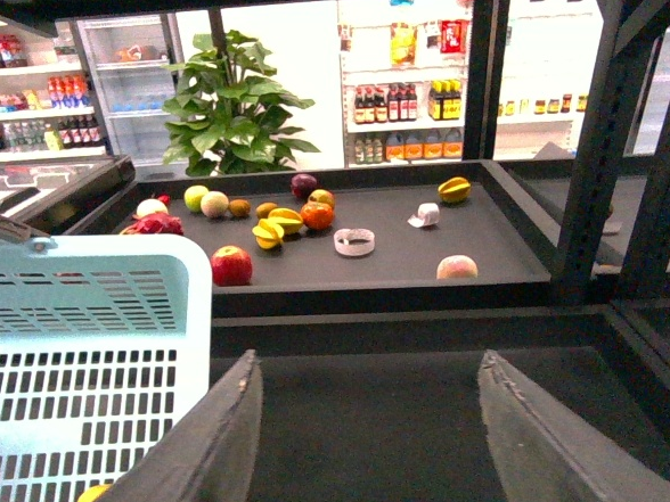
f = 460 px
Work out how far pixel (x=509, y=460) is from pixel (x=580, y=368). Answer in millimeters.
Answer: about 734 millimeters
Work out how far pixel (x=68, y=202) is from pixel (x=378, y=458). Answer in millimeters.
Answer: about 1054 millimeters
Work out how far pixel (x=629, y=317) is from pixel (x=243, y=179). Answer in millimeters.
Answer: about 1180 millimeters
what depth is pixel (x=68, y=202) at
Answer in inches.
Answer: about 46.9 inches
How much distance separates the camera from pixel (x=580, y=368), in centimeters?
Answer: about 71.2 centimeters
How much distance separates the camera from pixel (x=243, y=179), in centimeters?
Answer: about 154.1 centimeters
